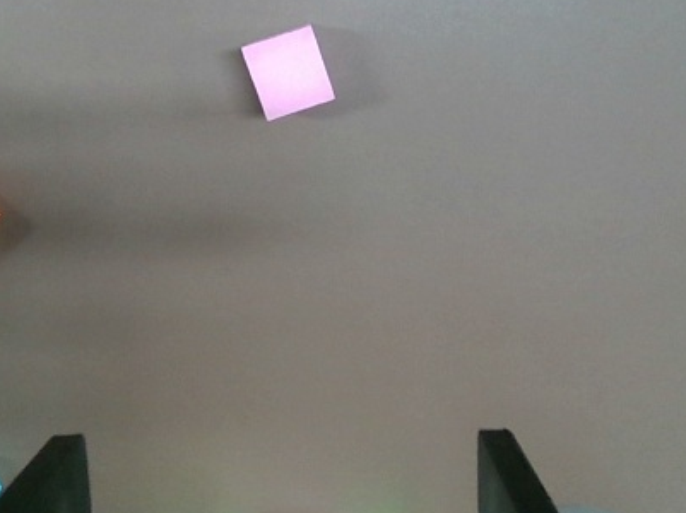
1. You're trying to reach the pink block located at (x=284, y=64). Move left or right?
left
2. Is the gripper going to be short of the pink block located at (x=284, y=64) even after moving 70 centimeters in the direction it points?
nope
